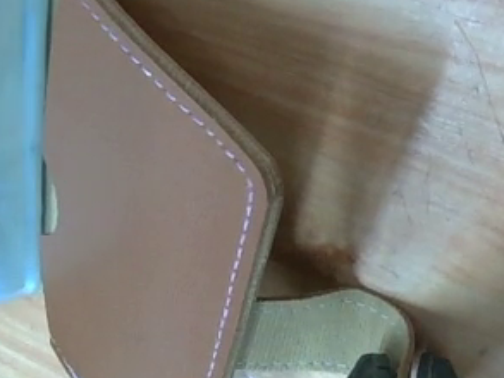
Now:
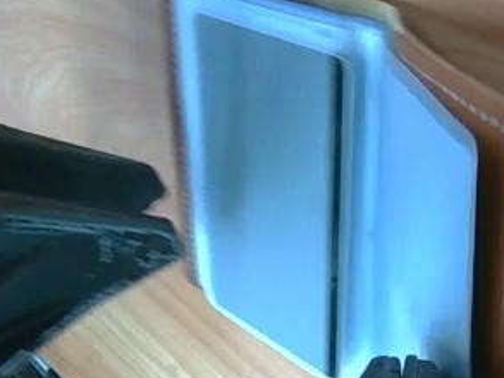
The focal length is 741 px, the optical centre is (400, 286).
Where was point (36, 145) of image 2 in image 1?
out of view
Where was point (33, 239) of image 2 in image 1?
out of view
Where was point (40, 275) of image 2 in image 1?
out of view
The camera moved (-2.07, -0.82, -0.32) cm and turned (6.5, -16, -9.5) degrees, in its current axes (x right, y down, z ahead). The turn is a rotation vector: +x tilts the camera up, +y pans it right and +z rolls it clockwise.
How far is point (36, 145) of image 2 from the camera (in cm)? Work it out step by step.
Match in image 1: out of view, so can't triangulate
Estimated depth ≈ 19.4 cm
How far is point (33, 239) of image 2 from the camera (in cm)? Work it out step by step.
Match in image 1: out of view, so can't triangulate
Estimated depth ≈ 18.1 cm
